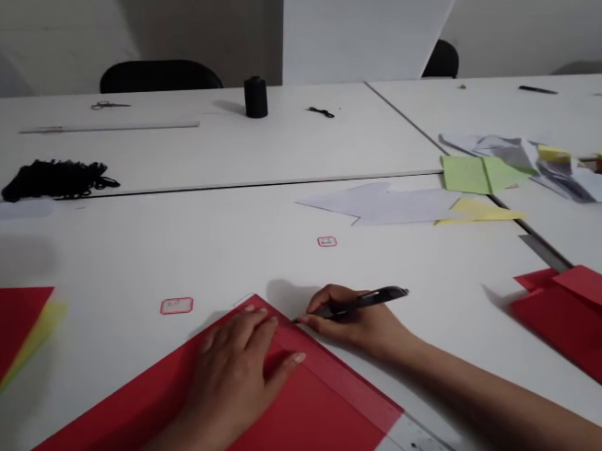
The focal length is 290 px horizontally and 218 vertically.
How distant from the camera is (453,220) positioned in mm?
496

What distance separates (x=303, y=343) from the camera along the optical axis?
12.87 inches

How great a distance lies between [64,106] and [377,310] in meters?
0.99

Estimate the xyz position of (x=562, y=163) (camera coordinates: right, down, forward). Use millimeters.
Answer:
(477, -153, 575)

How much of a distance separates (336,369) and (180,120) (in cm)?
74.3

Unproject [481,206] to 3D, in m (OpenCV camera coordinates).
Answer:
(0.310, -0.044, 0.532)

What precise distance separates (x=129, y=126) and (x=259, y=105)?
0.32 metres

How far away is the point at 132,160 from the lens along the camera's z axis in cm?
55.5

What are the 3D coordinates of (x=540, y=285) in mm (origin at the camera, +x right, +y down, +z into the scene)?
(310, 104, 407)

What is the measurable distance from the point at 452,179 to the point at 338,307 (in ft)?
1.41

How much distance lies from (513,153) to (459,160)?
105 millimetres

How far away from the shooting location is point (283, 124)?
0.70 meters

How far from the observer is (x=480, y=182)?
572 millimetres

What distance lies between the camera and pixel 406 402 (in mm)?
293

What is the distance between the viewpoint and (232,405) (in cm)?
24.7

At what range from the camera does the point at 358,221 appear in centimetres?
48.2

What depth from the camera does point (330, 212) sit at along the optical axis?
1.593ft
